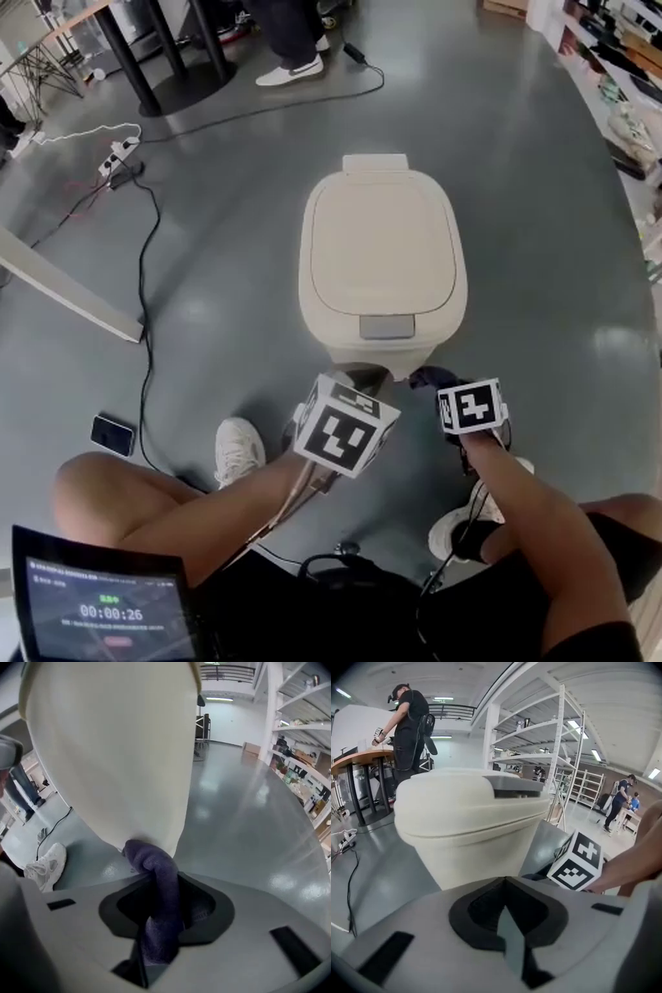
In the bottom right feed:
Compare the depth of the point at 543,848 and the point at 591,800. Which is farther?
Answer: the point at 591,800
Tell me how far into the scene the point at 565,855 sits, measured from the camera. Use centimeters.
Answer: 11.4 cm
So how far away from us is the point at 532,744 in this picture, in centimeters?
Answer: 158.1 cm
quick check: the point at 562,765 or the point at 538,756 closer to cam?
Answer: the point at 538,756
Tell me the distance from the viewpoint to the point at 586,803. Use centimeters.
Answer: 403.5 cm
